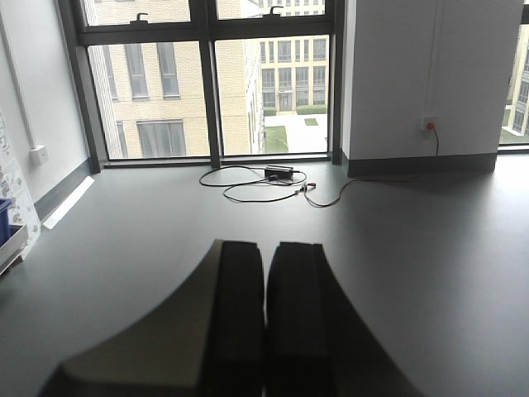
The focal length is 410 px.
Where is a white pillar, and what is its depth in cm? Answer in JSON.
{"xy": [397, 74], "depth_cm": 236.3}
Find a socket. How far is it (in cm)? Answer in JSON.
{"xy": [429, 124], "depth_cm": 247.0}
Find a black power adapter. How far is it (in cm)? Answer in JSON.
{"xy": [278, 173], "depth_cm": 265.5}
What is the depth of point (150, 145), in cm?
302.2
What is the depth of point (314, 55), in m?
2.741
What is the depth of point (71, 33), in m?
2.542
